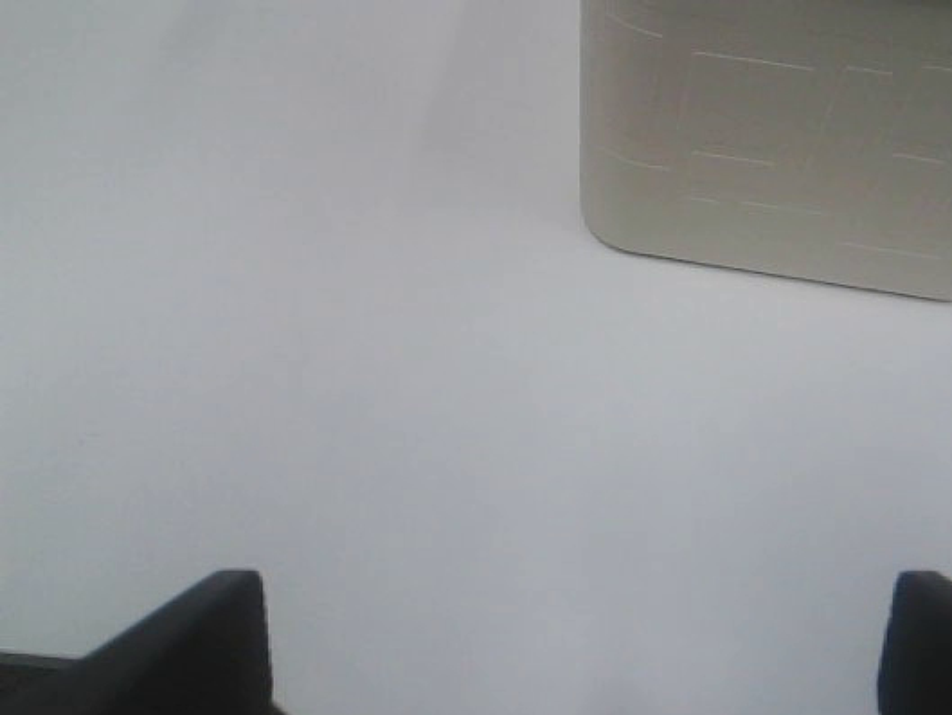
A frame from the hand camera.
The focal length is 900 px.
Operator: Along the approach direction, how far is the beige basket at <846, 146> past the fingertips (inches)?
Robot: 10.8 inches
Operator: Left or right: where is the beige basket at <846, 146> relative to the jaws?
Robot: right
